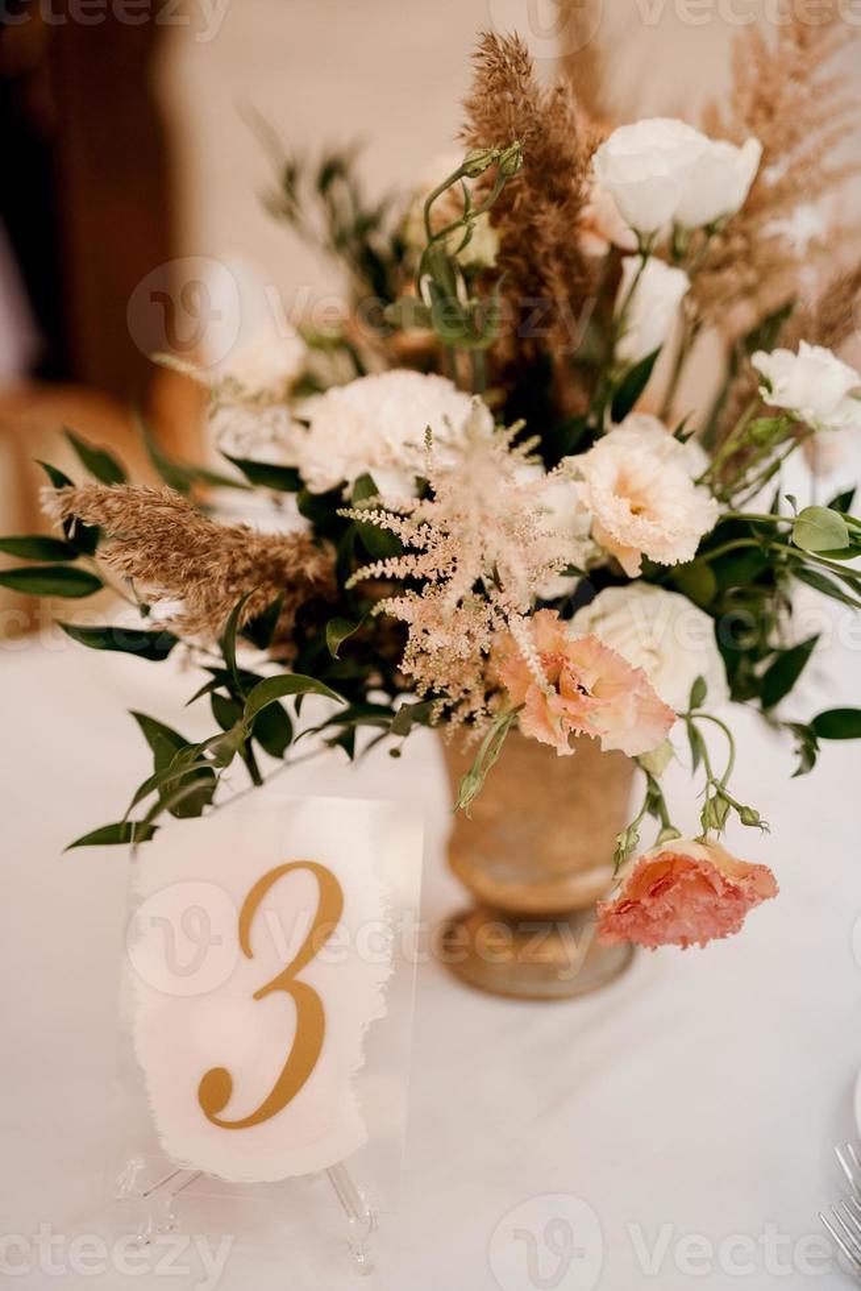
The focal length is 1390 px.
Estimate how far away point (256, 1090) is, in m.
0.54
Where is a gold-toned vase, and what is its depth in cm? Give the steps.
Location: (536, 868)
Edge pixels: (523, 997), (549, 747)
Span in the image = √((549 - 523)² + (997 - 747)²) = 251 px
Physical span ≈ 12.2 cm
Distance = focal length · physical span / span in the image = 1390 · 12.2 / 251 = 67.6 cm
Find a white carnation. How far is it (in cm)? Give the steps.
Location: (381, 430)
Edge pixels: (296, 456), (470, 401)
Span in the image = √((470 - 296)² + (456 - 401)²) = 182 px
Physical span ≈ 7.7 cm
Distance = focal length · physical span / span in the image = 1390 · 7.7 / 182 = 58.8 cm
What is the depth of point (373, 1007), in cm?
55.0
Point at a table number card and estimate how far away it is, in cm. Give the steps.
Location: (262, 980)
Edge pixels: (228, 1178), (294, 798)
Span in the image = √((294 - 228)² + (1178 - 798)²) = 386 px
Physical span ≈ 15.4 cm
Distance = focal length · physical span / span in the image = 1390 · 15.4 / 386 = 55.5 cm
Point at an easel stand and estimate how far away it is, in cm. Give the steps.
Location: (187, 1178)
Edge pixels: (116, 1191), (377, 1220)
Span in the image = √((377 - 116)² + (1220 - 1191)²) = 263 px
Physical span ≈ 10.4 cm
Distance = focal length · physical span / span in the image = 1390 · 10.4 / 263 = 55.0 cm
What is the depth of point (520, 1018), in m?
0.66
